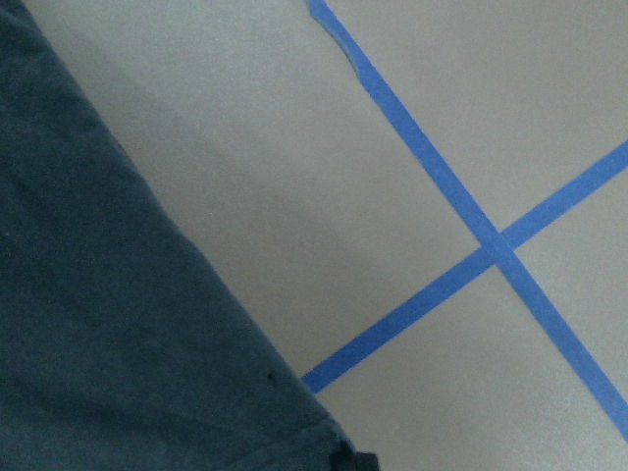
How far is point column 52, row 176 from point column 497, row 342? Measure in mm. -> Approximately 206 millimetres
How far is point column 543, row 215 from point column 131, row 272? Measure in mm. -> Approximately 182 millimetres
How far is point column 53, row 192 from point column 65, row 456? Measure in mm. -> Approximately 104 millimetres
